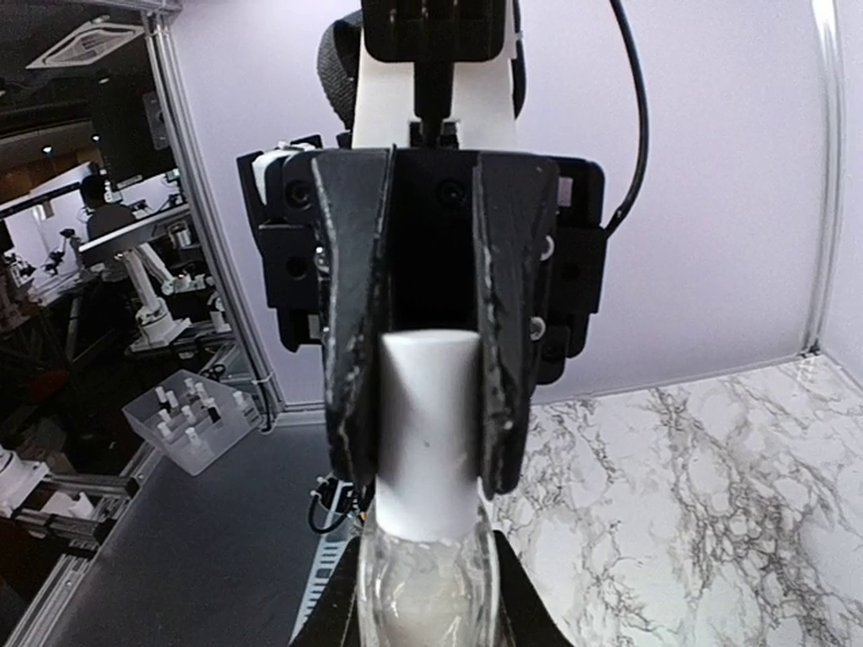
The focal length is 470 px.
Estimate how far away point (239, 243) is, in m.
0.695
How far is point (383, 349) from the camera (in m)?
0.066
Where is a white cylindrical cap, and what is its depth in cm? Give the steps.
Position in the image: (426, 495)
Endpoints: (381, 435), (477, 436)
Span in pixels = √((477 − 381)² + (436 − 435)²) = 96 px
True span ≈ 1.4 cm
Distance = focal length × true span ÷ span in pixels = 470 × 1.4 ÷ 96 = 6.9 cm
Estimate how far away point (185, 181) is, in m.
0.635
